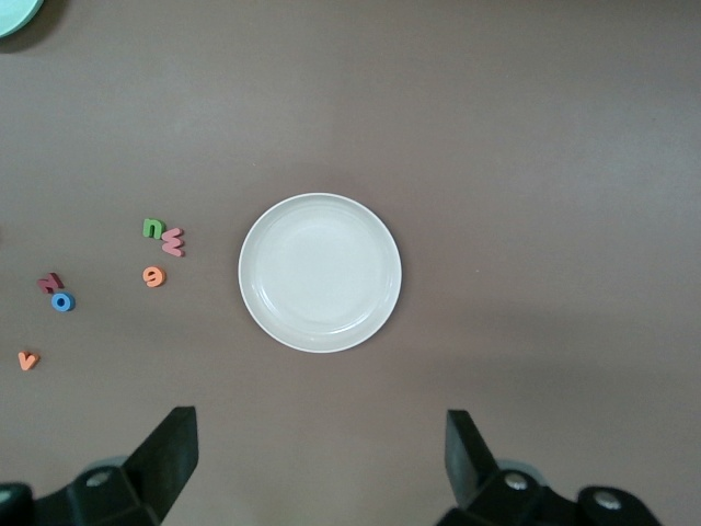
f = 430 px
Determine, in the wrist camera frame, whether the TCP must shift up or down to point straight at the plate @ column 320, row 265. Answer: Up
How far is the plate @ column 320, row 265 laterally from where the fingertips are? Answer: Left by 0.027 m
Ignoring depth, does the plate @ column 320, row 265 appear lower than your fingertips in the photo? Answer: No
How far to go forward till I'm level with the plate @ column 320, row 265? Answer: 0.376 m
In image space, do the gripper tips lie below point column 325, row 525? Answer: No
